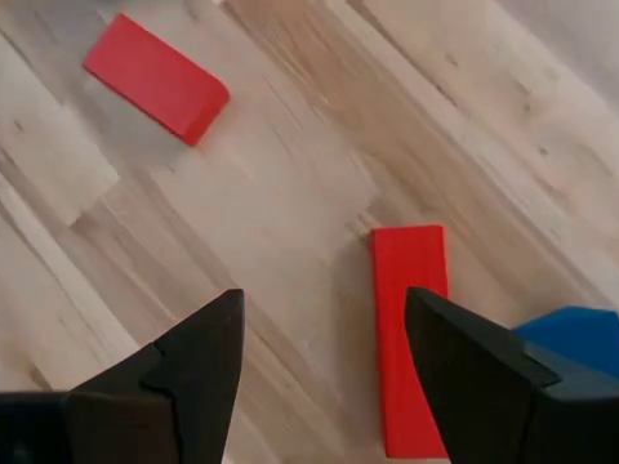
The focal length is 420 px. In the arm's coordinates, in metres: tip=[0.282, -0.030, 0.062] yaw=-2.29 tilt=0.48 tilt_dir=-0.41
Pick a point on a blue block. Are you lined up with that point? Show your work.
Blue block: pixel (586, 343)
Spot straight below the gripper: (342, 292)
Gap right in the picture ≈ 0.090 m
Gap up in the picture ≈ -0.017 m
Picture right, in the arm's axes = (cos(yaw), sin(yaw)) = (cos(-2.29), sin(-2.29)) = (-0.659, -0.752)
Picture up, in the arm's axes = (-sin(yaw), cos(yaw)) = (0.752, -0.659)
Move = gap right × picture right + gap up × picture up = 0.090 × (-0.659, -0.752) + (-0.017) × (0.752, -0.659) = (-0.072, -0.056) m
New position = tip + move = (0.282, -0.030) + (-0.072, -0.056) = (0.210, -0.086) m
Distance to move = √((-0.072)² + (-0.056)²) = 0.091 m
Lined up (within 0.02 m)? 0.091 ≥ 0.02, so no
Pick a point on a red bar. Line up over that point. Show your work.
Red bar: pixel (392, 333)
Spot straight below the gripper: (342, 292)
Gap right in the picture ≈ 0.020 m
Gap up in the picture ≈ -0.015 m
Picture right, in the arm's axes = (cos(yaw), sin(yaw)) = (cos(-2.29), sin(-2.29)) = (-0.659, -0.752)
Picture up, in the arm's axes = (-sin(yaw), cos(yaw)) = (0.752, -0.659)
Move = gap right × picture right + gap up × picture up = 0.020 × (-0.659, -0.752) + (-0.015) × (0.752, -0.659) = (-0.024, -0.005) m
New position = tip + move = (0.282, -0.030) + (-0.024, -0.005) = (0.258, -0.035) m
Distance to move = √((-0.024)² + (-0.005)²) = 0.025 m
Lined up to begin with (within 0.02 m)? 0.025 ≥ 0.02, so no
